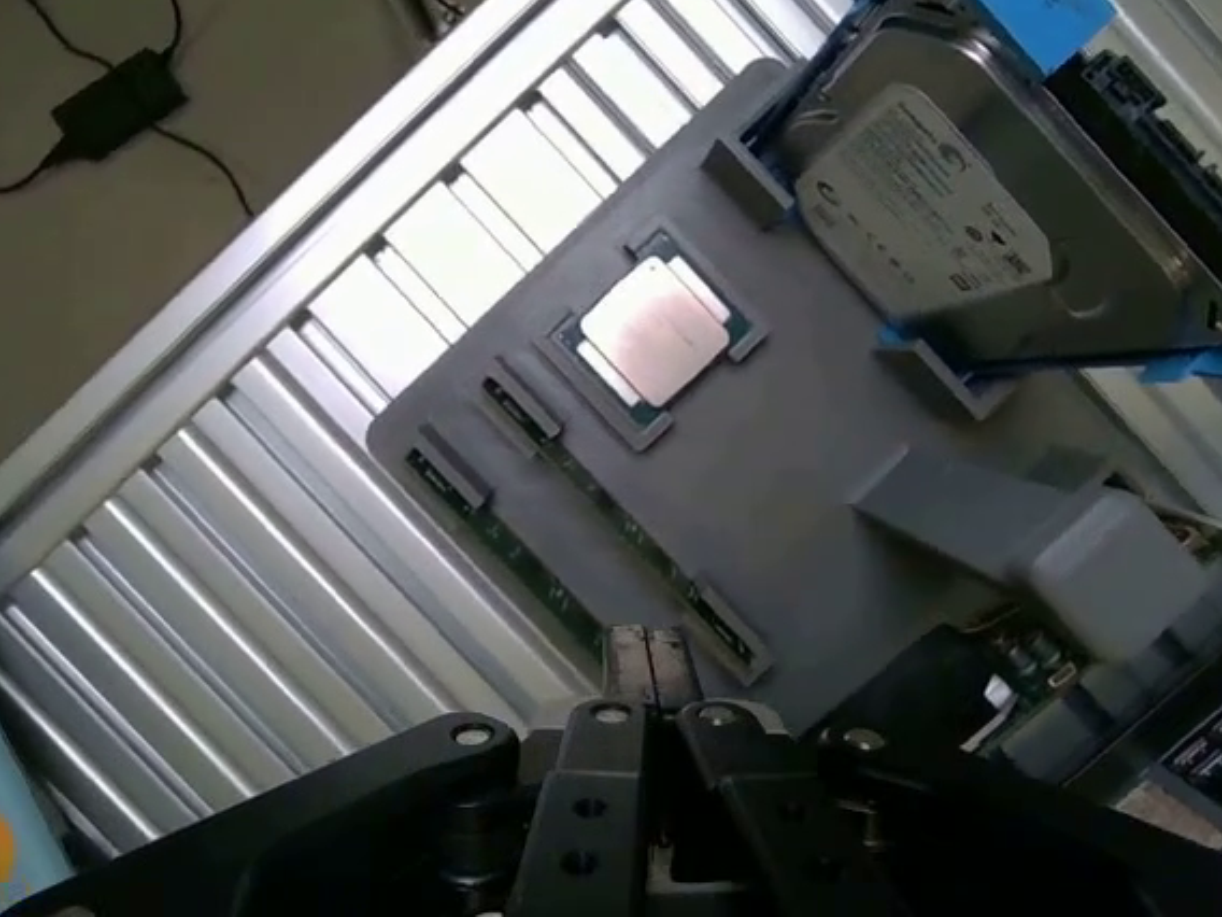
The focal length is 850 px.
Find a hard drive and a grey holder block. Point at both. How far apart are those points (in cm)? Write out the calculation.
Hard drive: at (930, 209), depth ≈ 22.1 cm
Grey holder block: at (1098, 565), depth ≈ 17.5 cm
Gap across the image ≈ 8.6 cm
Depth gap = 22.1 − 17.5 = 4.6 cm
Straight-line distance = √(gap across the image² + depth gap²) = √(8.6² + 4.6²) = 9.8 cm
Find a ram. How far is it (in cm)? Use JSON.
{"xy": [536, 573], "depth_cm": 31.3}
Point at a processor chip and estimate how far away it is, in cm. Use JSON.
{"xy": [652, 332], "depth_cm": 29.7}
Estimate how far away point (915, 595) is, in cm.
31.5
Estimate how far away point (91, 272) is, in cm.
115.9
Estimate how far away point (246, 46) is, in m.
1.14
